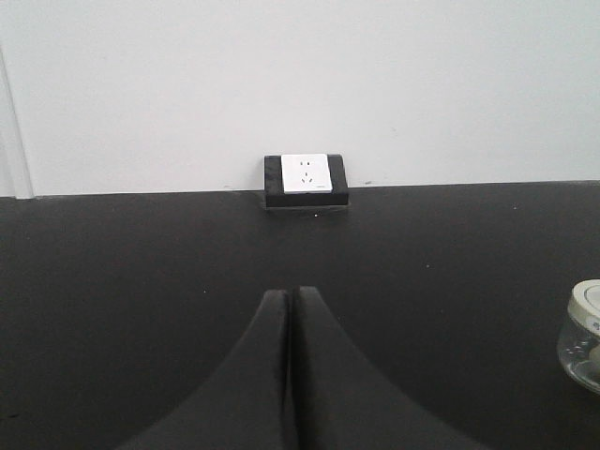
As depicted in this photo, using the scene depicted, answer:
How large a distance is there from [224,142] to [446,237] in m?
0.420

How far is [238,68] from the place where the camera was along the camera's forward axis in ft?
2.630

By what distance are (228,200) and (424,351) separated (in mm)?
469

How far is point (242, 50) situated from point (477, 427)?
646 millimetres

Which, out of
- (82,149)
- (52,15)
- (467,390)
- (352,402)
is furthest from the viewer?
(82,149)

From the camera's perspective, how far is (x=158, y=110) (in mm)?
818

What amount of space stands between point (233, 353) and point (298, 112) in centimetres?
78.1

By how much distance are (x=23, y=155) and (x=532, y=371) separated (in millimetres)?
838

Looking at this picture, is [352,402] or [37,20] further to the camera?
[37,20]

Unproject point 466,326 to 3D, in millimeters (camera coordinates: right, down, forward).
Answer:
(192, 133, 508)

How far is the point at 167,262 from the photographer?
25.11 inches

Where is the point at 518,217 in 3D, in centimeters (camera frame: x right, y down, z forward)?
(37.8, 2.1, 77.2)

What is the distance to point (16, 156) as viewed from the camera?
826 mm

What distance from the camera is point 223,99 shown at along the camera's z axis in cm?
82.1

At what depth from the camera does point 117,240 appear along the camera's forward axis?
69.8cm

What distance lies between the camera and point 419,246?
0.681 meters

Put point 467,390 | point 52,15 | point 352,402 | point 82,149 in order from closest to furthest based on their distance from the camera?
1. point 352,402
2. point 467,390
3. point 52,15
4. point 82,149

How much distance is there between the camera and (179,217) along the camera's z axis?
77.0cm

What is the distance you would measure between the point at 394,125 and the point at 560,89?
31.0 centimetres

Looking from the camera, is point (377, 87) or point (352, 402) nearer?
point (352, 402)

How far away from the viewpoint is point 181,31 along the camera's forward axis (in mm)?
770

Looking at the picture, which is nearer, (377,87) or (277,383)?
(277,383)

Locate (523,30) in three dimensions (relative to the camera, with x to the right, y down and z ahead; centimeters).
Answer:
(40.5, -30.2, 81.2)
